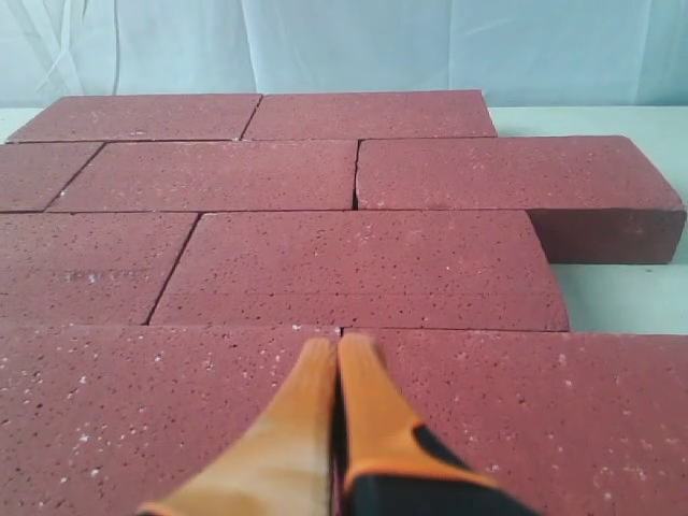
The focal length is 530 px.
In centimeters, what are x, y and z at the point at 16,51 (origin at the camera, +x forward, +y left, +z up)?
(70.9, 43.2, 24.5)

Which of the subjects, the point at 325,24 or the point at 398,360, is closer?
the point at 398,360

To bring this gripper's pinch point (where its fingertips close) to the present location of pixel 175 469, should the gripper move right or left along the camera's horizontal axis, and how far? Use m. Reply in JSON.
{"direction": "left", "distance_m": 0.071}

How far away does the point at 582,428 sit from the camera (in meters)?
0.238

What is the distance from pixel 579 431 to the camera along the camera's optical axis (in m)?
0.237

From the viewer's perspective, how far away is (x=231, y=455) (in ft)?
0.234

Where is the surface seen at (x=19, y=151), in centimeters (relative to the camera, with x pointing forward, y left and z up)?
(49.9, 30.1, 7.9)

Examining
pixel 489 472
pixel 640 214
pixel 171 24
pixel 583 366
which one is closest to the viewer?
pixel 489 472

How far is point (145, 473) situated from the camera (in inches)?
9.04

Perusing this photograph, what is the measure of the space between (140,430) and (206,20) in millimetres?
547

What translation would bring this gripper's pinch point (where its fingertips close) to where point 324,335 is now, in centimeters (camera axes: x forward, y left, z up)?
(16.8, 0.9, -2.3)

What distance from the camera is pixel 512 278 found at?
320mm

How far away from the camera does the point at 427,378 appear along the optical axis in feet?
0.864

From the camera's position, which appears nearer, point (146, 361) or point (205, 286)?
point (146, 361)

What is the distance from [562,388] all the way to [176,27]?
2.011ft

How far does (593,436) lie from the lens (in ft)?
0.770

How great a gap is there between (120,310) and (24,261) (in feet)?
0.318

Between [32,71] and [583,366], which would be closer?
[583,366]

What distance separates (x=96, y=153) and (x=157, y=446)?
334 millimetres

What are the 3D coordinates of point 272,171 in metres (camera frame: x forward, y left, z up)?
(0.444, 0.059, 0.054)

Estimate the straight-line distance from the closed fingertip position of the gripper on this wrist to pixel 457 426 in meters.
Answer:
0.144

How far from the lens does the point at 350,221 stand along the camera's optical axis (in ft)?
1.239

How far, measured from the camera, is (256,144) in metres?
0.487

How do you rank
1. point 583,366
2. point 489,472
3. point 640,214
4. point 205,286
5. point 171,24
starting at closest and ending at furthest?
point 489,472 < point 583,366 < point 205,286 < point 640,214 < point 171,24

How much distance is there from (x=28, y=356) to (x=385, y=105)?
15.39 inches

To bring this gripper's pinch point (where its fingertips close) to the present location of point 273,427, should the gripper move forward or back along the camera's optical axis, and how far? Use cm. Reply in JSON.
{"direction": "back", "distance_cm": 4.1}

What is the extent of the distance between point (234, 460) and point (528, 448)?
19.7 cm
